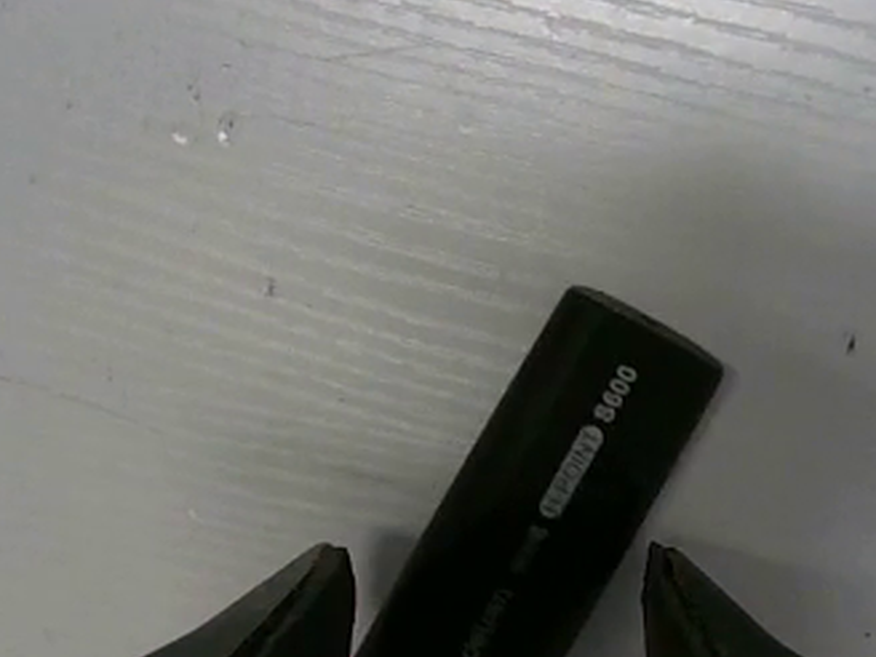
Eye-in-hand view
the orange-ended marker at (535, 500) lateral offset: 0.006 meters to the right
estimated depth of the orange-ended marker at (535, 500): 0.144 meters
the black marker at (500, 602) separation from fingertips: 0.004 meters
